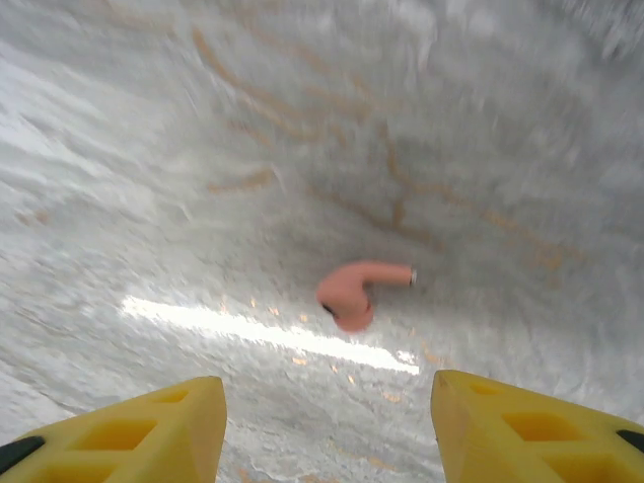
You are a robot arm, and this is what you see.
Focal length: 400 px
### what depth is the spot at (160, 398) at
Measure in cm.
7.8

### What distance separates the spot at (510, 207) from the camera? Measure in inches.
4.9

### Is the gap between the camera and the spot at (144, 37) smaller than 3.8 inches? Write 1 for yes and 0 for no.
0

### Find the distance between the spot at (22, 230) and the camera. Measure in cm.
14.6

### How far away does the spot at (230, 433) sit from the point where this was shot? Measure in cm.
15.1

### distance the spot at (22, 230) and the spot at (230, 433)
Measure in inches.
4.3

